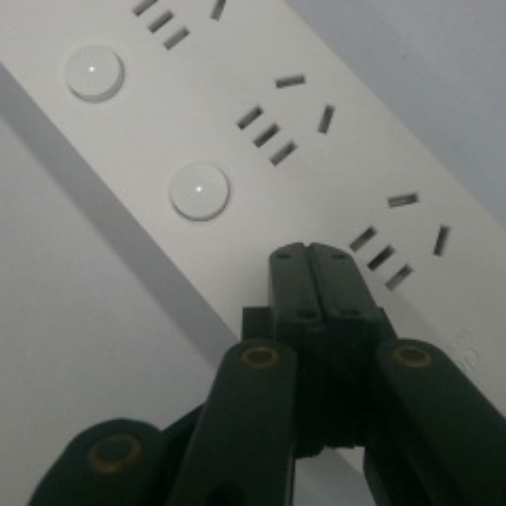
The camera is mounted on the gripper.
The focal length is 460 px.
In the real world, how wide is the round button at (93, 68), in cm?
Maybe 1.5 centimetres.
